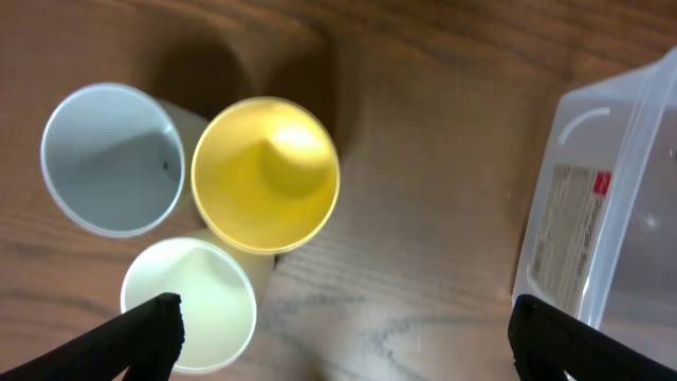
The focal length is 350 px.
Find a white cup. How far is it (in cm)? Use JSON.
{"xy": [121, 137], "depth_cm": 22.0}
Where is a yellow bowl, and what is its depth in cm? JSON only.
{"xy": [267, 176], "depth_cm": 25.3}
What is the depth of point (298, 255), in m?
0.27
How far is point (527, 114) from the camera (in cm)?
24.0
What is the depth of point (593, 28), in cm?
22.9
